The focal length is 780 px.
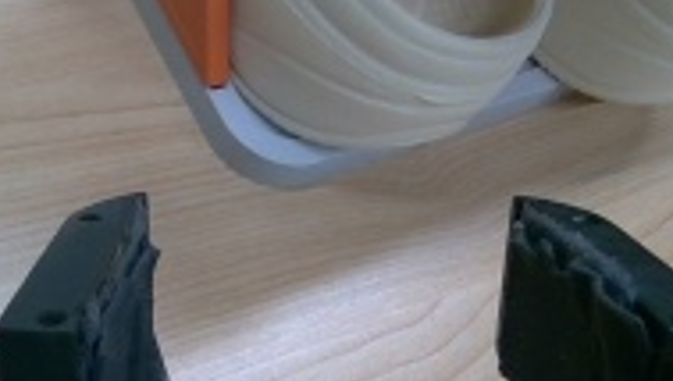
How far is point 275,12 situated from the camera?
201mm

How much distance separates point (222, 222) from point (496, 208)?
0.320 feet

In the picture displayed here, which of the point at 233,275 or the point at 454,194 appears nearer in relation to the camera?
the point at 233,275

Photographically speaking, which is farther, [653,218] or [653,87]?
[653,218]

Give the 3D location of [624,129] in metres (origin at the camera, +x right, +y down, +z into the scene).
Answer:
(0.110, -0.023, 0.313)

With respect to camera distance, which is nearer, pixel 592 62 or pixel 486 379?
pixel 486 379

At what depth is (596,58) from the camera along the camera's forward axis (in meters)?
0.271

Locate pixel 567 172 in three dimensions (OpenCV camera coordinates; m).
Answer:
(0.081, -0.006, 0.287)

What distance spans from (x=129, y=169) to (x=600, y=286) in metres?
0.149

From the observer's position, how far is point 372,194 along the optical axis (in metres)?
0.242

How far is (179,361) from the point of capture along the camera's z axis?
0.615 feet

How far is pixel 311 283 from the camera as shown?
0.709 feet

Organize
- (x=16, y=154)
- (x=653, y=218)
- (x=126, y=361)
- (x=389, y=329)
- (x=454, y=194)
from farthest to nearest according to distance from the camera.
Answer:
(x=653, y=218)
(x=454, y=194)
(x=389, y=329)
(x=16, y=154)
(x=126, y=361)

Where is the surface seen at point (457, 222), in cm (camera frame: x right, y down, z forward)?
(3.8, 1.1, 25.1)

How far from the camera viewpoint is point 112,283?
0.083m

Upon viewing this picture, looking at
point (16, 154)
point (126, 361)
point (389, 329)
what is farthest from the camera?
point (389, 329)

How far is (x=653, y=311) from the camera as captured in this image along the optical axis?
7.8 centimetres

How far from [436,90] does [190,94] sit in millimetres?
71

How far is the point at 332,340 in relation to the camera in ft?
0.690

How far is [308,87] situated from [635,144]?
6.33 inches

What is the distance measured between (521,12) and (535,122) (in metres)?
0.082

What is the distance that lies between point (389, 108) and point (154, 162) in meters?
0.066

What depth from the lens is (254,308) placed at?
0.204m
